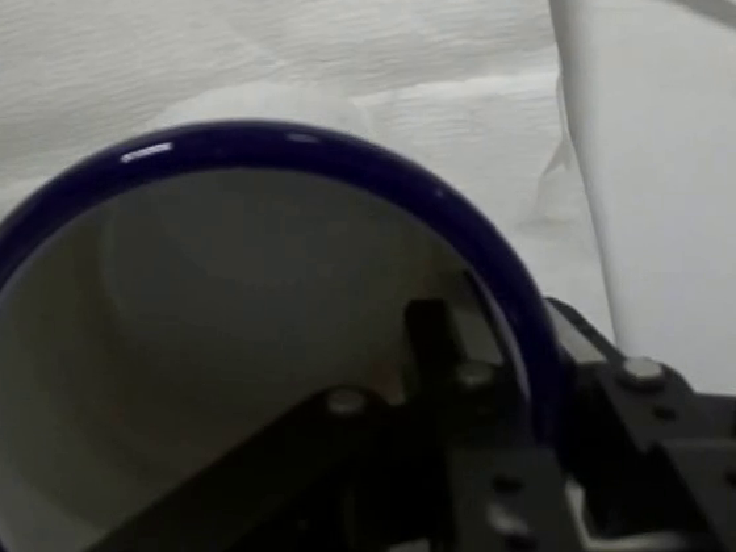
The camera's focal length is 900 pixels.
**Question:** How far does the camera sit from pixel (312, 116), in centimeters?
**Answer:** 19.8 cm.

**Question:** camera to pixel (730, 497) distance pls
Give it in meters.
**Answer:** 0.098 m.

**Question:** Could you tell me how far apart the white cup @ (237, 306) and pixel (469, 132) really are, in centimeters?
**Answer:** 6.5 cm.

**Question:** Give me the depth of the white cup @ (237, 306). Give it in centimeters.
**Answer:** 19.9 cm.

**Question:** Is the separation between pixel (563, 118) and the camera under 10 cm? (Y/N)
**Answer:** N.

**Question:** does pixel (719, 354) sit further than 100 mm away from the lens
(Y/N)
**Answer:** Y.

